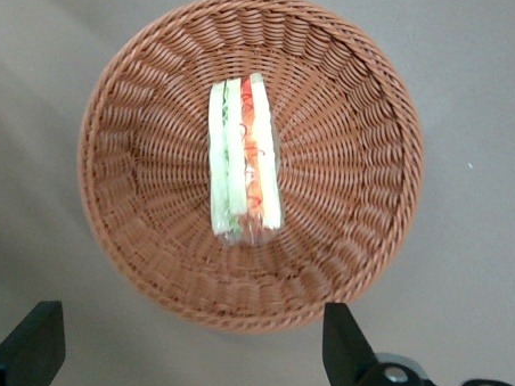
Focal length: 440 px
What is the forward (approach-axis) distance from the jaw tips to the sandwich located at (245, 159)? 18.0 cm or so.
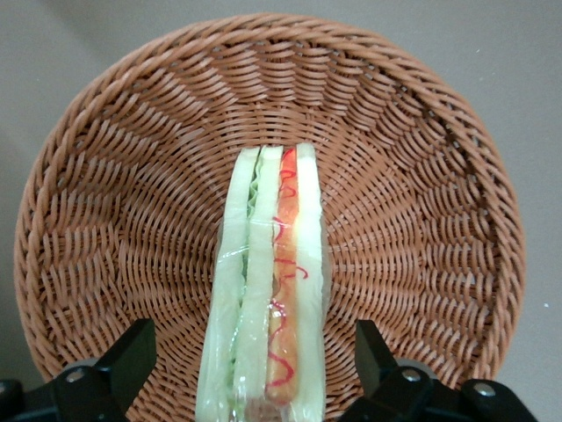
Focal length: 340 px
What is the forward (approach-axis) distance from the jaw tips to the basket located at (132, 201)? 8.0 cm or so.
